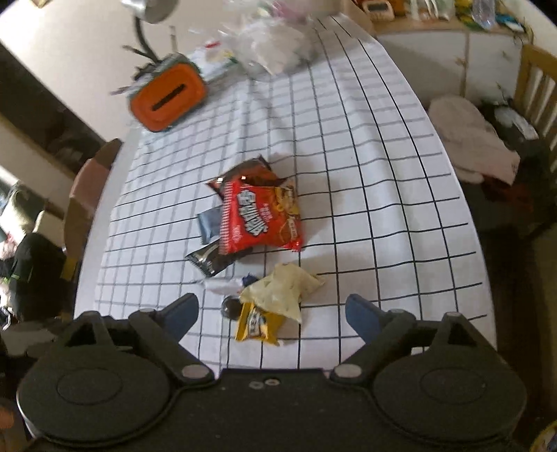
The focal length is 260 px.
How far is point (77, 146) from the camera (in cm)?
251.9
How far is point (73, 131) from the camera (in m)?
2.330
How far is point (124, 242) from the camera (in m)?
0.475
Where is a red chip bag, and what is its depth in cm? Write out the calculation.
Pixel: (258, 215)
Endpoints: (222, 216), (299, 213)
Span in pixels = sqrt((299 - 222)^2 + (216 - 213)^2) = 77 px
Physical span: about 10.1 cm
Depth = focal length * physical span / span in pixels = 260 * 10.1 / 77 = 34.1 cm
